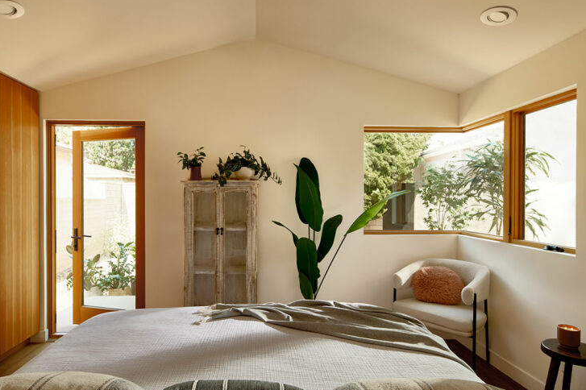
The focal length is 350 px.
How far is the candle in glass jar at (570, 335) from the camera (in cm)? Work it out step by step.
Edges: (568, 324), (568, 349)
Real span: about 13.6 cm
Span in the image = 349 - 324 = 25 px
Depth = focal length * real span / span in the image = 350 * 13.6 / 25 = 190.4 cm
